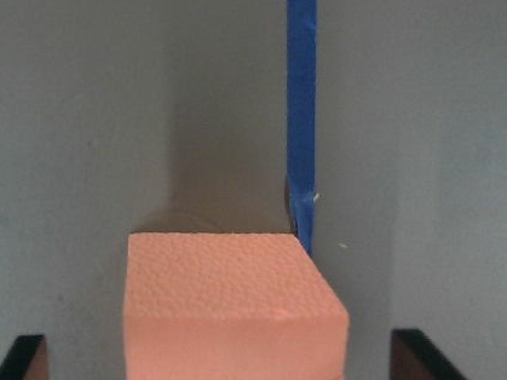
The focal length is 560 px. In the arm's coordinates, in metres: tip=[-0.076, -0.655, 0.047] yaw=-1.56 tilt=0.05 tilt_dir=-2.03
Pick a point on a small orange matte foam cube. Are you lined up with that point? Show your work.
Small orange matte foam cube: at (236, 324)
Spot straight below the gripper: (215, 344)
Gap right in the image ≈ 0.003 m
Gap up in the image ≈ 0.014 m
Image right, in the arm's axes = (cos(yaw), sin(yaw)) = (cos(-1.56), sin(-1.56)) = (0.011, -1.000)
Image up, in the arm's axes = (-sin(yaw), cos(yaw)) = (1.000, 0.011)
Move = gap right × image right + gap up × image up = 0.003 × (0.011, -1.000) + 0.014 × (1.000, 0.011) = (0.014, -0.003) m
Goal = tip + move = (-0.076, -0.655) + (0.014, -0.003) = (-0.062, -0.658) m
Length of the move = √(0.014² + (-0.003)²) = 0.014 m
Lined up (within 0.02 m)? 0.014 < 0.02, so yes
